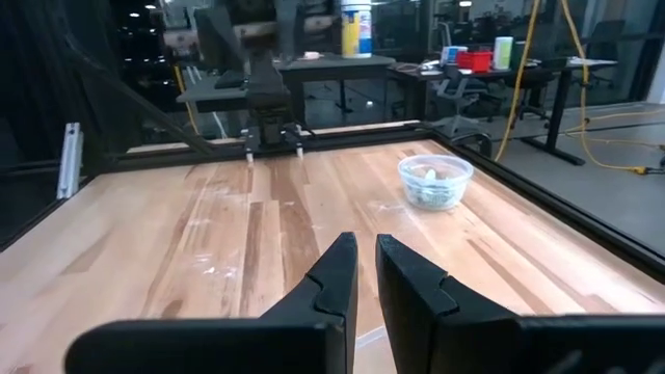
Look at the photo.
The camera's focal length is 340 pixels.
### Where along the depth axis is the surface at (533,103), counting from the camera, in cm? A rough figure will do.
343 cm

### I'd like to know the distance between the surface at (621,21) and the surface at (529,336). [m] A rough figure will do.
5.09 m

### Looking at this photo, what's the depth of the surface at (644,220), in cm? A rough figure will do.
199 cm

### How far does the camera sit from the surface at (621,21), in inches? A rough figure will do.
144 in

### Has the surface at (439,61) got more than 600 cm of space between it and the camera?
no

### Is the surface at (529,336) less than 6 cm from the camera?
yes

